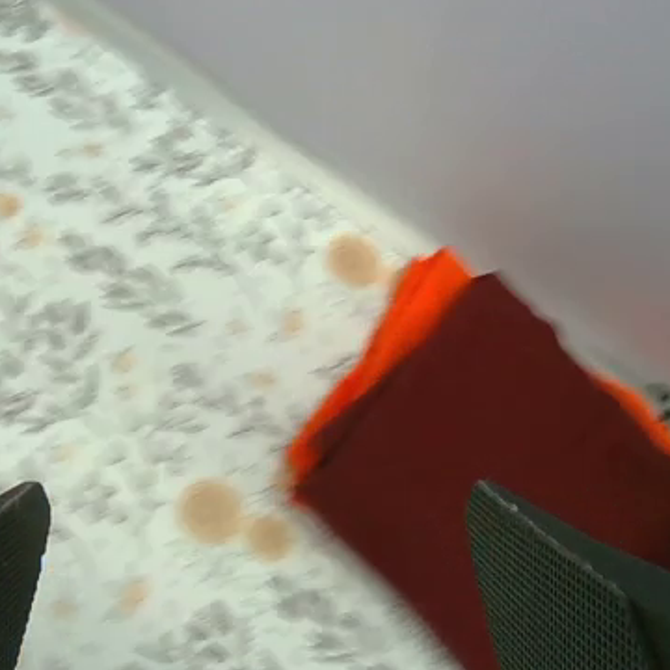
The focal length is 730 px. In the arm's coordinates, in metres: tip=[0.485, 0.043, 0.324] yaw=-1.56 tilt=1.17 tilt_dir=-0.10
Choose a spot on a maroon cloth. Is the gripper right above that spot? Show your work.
Maroon cloth: pixel (488, 402)
Going straight down, the gripper lands at: (125, 574)
Error right in the picture ≈ 0.219 m
Error up in the picture ≈ 0.110 m
Picture right, in the arm's axes = (cos(yaw), sin(yaw)) = (cos(-1.56), sin(-1.56)) = (0.011, -1.000)
Picture up, in the arm's axes = (-sin(yaw), cos(yaw)) = (1.000, 0.011)
Move = error right * picture right + error up * picture up = 0.219 * (0.011, -1.000) + 0.110 * (1.000, 0.011) = (0.112, -0.218) m
New position = tip + move = (0.485, 0.043) + (0.112, -0.218) = (0.597, -0.175) m
Distance to move = sqrt(0.112^2 + (-0.218)^2) = 0.245 m
Lined up (within 0.02 m)? 0.245 >= 0.02, so no
